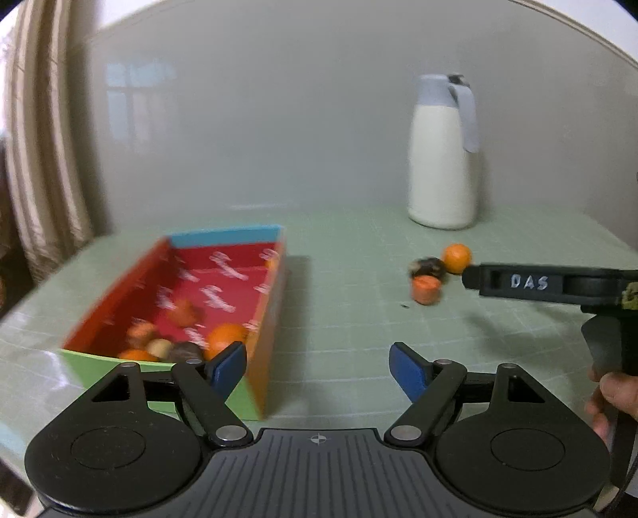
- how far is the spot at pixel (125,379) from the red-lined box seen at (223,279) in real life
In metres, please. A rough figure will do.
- 0.29 metres
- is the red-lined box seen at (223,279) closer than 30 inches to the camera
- yep
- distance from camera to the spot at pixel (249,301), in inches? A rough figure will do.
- 13 inches
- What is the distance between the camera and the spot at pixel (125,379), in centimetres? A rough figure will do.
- 8 centimetres
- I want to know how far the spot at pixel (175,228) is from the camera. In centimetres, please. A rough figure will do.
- 56 centimetres
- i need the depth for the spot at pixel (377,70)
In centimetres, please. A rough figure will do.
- 45 centimetres
